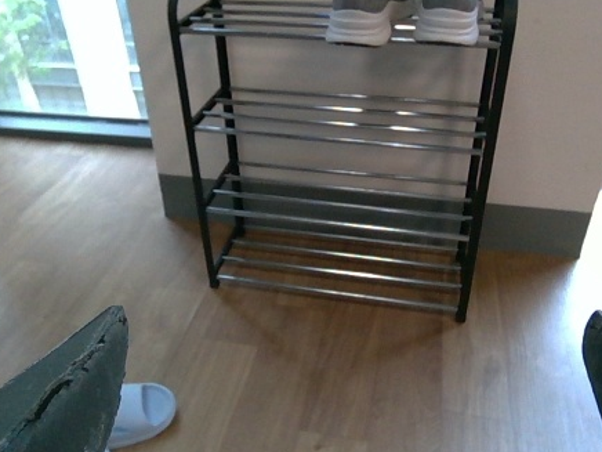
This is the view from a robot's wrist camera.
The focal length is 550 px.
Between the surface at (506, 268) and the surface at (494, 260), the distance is 0.031 meters.
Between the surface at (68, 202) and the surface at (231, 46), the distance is 0.632 meters.
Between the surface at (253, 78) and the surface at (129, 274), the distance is 0.478 meters.
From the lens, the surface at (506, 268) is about 1.109 meters away.
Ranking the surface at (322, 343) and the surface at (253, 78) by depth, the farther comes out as the surface at (253, 78).
